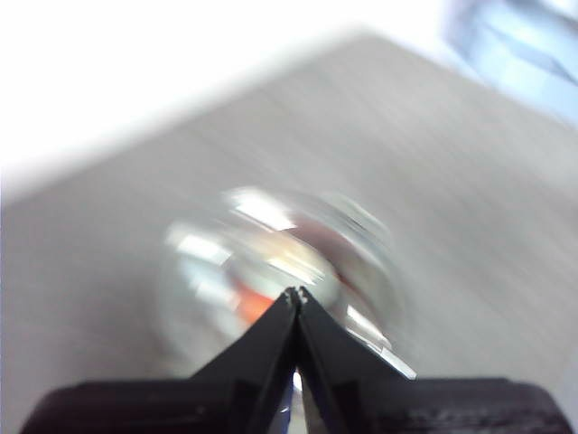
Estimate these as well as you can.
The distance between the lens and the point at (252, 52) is 90 cm.
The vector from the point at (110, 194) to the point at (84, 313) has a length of 23 cm.
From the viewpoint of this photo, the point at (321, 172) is 74 cm away.
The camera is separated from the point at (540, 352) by 53 cm.
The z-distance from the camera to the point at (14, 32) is 57 cm.
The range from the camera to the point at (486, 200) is 70 cm.
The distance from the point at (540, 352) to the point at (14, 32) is 83 cm.
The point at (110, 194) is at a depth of 71 cm.
